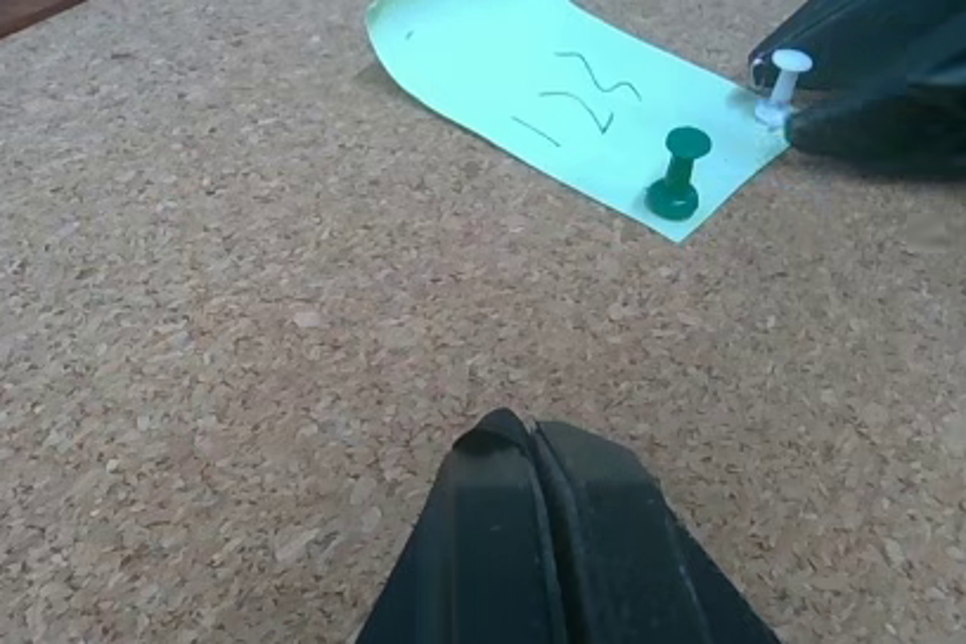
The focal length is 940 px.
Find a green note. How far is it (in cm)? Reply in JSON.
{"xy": [481, 34], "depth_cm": 18.8}
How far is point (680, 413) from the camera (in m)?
0.121
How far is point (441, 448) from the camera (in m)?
0.114
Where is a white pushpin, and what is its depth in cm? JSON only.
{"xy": [791, 62], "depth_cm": 16.5}
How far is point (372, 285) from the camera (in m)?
0.134
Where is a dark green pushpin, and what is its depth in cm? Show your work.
Position in the image: (671, 197)
Endpoints: (668, 218), (688, 128)
Size in the image = sqrt((688 - 668)^2 + (218 - 128)^2) = 92 px
Actual size: about 1.4 cm
Depth = focal length * actual size / size in the image = 940 * 1.4 / 92 = 14.3 cm
